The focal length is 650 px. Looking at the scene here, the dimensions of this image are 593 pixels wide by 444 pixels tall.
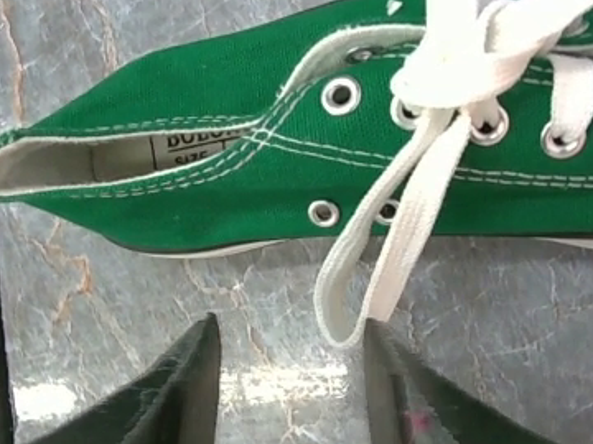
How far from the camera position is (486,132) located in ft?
0.489

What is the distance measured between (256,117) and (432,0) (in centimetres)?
5.8

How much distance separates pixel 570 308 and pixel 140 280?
0.147 m

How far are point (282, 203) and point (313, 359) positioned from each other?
0.221 feet

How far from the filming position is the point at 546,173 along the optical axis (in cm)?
15.1

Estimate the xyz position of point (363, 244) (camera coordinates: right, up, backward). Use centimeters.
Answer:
(1.7, -0.6, -15.9)

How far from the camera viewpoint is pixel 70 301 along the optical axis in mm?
245

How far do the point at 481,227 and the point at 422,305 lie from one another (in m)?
0.045

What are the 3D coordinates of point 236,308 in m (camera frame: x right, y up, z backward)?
(-0.021, -0.030, -0.225)

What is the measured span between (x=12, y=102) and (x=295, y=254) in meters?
0.130

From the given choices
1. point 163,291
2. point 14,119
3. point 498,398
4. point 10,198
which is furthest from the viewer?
point 14,119

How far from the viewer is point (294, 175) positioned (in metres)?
0.159

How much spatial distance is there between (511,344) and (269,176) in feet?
0.317

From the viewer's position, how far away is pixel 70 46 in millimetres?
247

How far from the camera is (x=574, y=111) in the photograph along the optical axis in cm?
14.2

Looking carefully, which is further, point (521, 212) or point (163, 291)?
point (163, 291)

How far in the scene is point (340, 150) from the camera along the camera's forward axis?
15.3 centimetres

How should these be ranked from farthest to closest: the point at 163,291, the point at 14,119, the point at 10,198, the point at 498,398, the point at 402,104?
the point at 14,119 > the point at 163,291 > the point at 498,398 > the point at 10,198 > the point at 402,104

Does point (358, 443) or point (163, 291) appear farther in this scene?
point (163, 291)

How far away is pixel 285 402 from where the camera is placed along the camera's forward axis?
0.219 m

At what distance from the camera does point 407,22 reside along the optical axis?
0.174 m

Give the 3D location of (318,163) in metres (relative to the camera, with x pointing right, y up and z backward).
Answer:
(0.005, 0.014, -0.156)

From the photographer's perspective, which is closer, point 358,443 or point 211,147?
point 211,147
